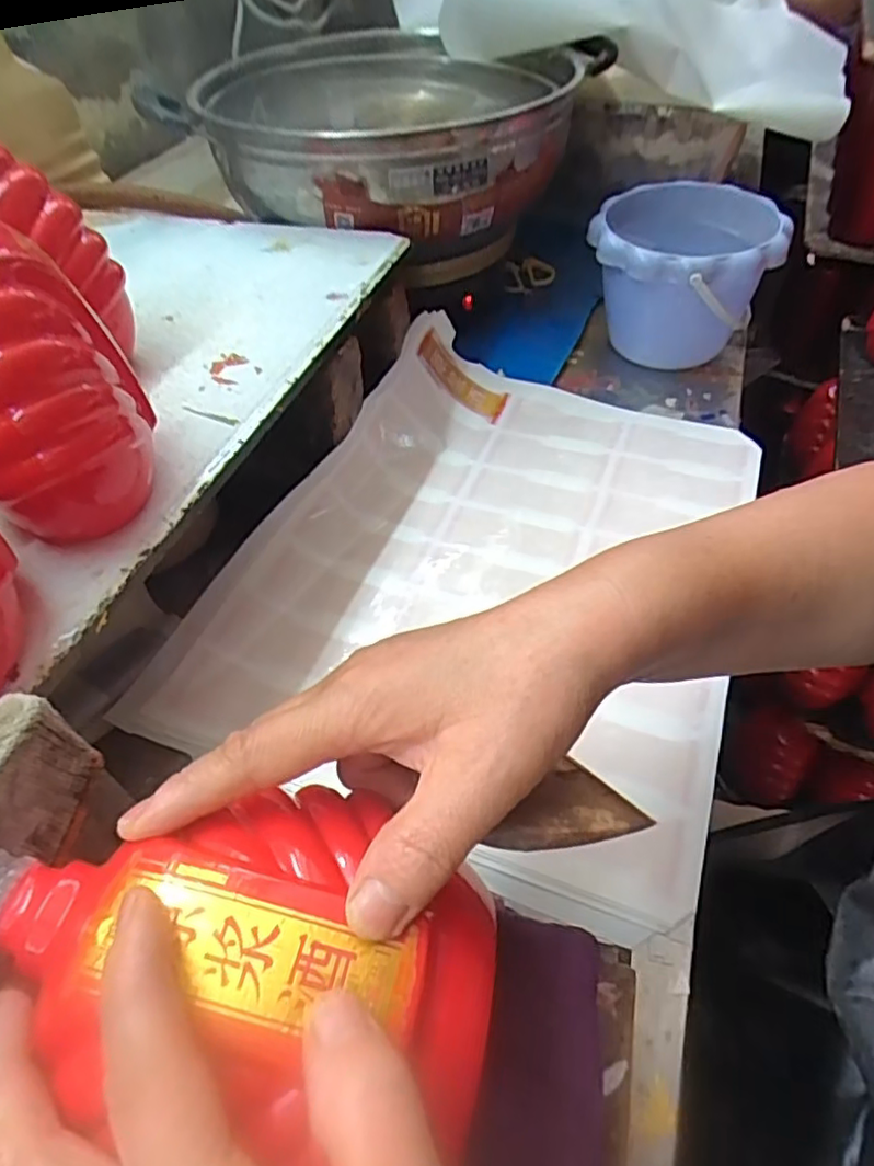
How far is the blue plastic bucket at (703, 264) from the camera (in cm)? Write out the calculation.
Opposite edges: (587, 238), (792, 238)
Physical size ≈ 18.2 cm
Size in the image = 792 − 587 = 205 px
Focal length ≈ 690 px
Distance = focal length × physical size ÷ size in the image = 690 × 18.2 ÷ 205 = 61.3 cm
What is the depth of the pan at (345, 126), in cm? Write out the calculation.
Opposite edges: (134, 104), (571, 123)
Physical size ≈ 39.3 cm
Size in the image = √((571 − 134)² + (123 − 104)²) = 437 px
Distance = focal length × physical size ÷ size in the image = 690 × 39.3 ÷ 437 = 62.1 cm
